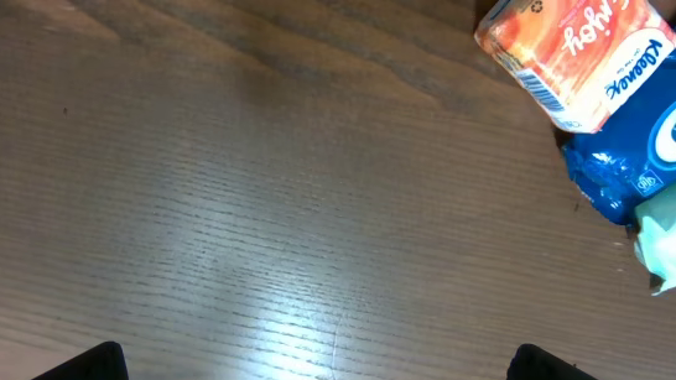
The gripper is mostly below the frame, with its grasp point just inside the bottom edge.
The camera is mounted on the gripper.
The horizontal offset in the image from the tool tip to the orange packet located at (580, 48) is 11.8 centimetres right.
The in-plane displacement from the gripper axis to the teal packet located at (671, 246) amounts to 18.2 centimetres right and 2.7 centimetres down.
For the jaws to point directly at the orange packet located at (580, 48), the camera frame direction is up.
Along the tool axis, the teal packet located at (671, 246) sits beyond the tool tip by 10.6 centimetres.
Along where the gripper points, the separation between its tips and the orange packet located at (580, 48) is 12.2 centimetres.
